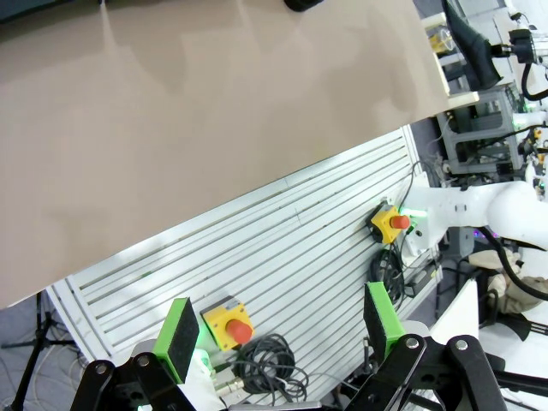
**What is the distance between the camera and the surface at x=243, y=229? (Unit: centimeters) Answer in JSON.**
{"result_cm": 62.7}

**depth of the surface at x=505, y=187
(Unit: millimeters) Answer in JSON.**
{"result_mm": 638}

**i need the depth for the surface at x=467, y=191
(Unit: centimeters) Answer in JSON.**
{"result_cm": 72.6}

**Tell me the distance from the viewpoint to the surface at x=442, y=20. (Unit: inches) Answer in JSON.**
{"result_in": 40.0}

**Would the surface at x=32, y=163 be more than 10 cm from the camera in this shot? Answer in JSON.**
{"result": true}

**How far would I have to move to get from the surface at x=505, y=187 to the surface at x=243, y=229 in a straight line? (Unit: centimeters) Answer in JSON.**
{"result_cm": 65.5}

